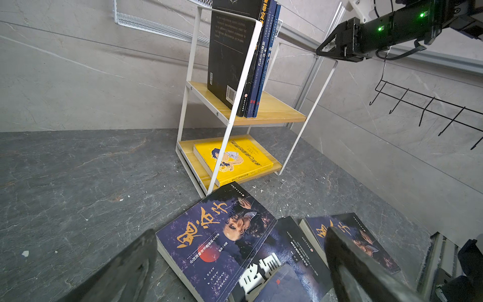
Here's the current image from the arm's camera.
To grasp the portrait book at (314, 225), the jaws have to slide right.
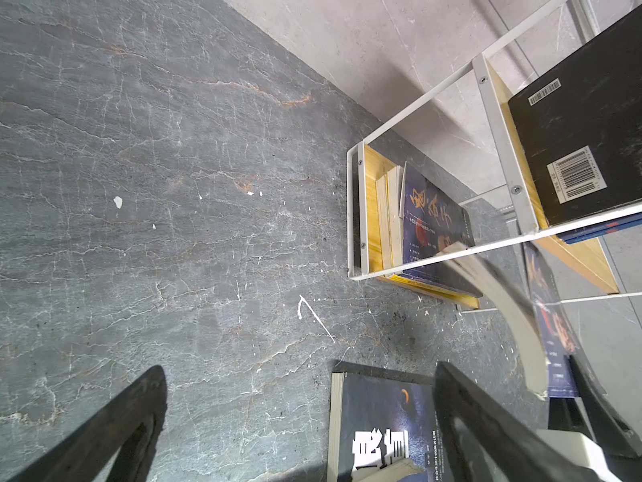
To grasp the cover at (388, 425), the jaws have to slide right.
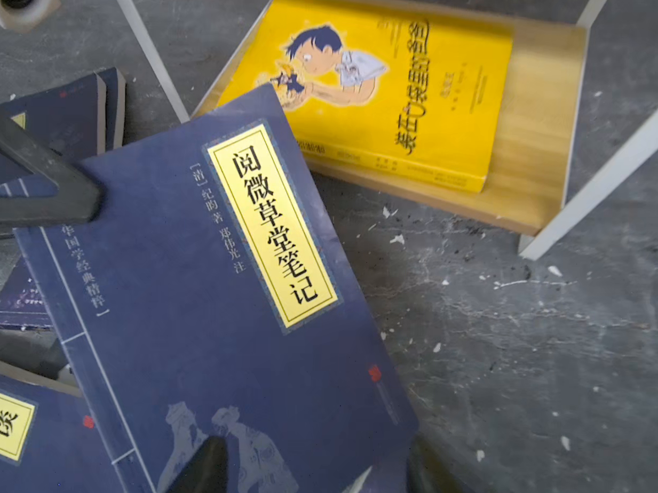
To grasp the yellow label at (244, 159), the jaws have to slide left.
